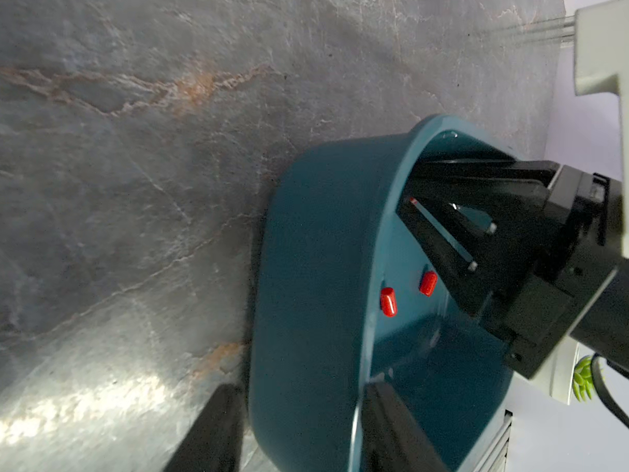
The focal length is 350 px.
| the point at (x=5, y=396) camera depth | 9.3cm |
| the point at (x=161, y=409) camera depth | 12.9cm |
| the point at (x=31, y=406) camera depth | 9.8cm |
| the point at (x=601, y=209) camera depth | 14.6cm |
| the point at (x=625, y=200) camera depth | 13.3cm |
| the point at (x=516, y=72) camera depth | 42.1cm |
